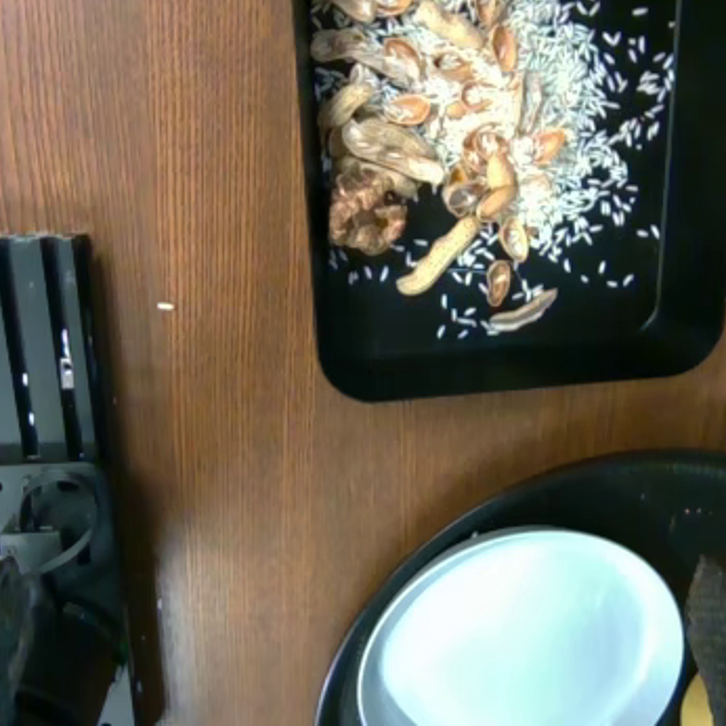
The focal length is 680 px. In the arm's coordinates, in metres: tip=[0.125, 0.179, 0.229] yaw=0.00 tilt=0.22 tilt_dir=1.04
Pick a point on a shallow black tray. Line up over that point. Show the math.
Shallow black tray: at (687, 506)
Where the gripper would land: (305, 290)
Offset right in the picture ≈ 0.211 m
Offset up in the picture ≈ -0.123 m
Picture right, in the arm's axes = (cos(yaw), sin(yaw)) = (cos(0.00), sin(0.00)) = (1.000, 0.000)
Picture up, in the arm's axes = (-sin(yaw), cos(yaw)) = (0.000, 1.000)
Move = offset right × picture right + offset up × picture up = 0.211 × (1.000, 0.000) + (-0.123) × (0.000, 1.000) = (0.211, -0.123) m
New position = tip + move = (0.125, 0.179) + (0.211, -0.123) = (0.336, 0.056) m
Length of the move = √(0.211² + (-0.123)²) = 0.244 m
Already lined up (within 0.02 m)? 0.244 ≥ 0.02, so no
